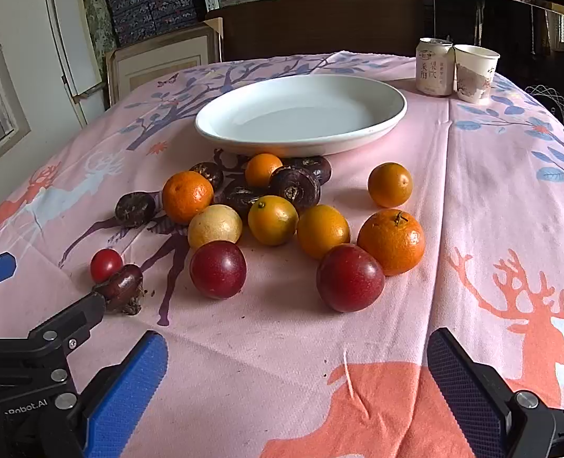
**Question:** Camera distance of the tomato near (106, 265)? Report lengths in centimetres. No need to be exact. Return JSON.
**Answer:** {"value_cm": 23}

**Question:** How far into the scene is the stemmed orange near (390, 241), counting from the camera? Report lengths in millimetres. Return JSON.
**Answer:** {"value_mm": 191}

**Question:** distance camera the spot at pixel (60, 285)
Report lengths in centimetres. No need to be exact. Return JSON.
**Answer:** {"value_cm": 25}

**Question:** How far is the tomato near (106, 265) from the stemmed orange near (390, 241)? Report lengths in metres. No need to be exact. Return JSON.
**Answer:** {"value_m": 0.21}

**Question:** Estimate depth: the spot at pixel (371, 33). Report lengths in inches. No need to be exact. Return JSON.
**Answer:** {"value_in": 41}

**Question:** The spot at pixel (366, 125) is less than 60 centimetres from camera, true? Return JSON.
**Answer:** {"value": true}

